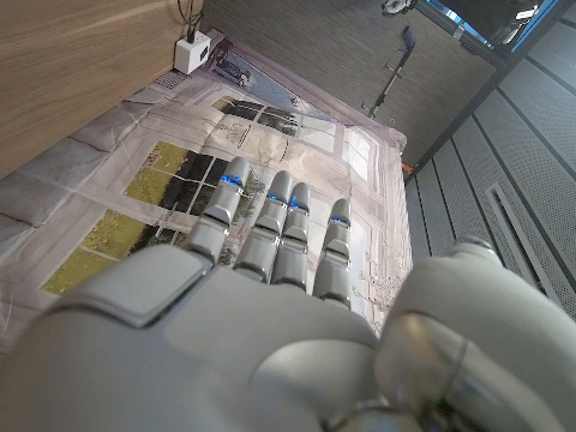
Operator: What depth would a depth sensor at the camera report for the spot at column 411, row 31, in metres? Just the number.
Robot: 1.73
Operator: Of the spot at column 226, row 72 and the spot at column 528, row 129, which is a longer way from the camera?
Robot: spot at column 528, row 129
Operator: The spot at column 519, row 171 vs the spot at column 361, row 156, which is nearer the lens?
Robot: spot at column 361, row 156
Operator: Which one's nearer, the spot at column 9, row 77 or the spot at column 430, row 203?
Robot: spot at column 9, row 77
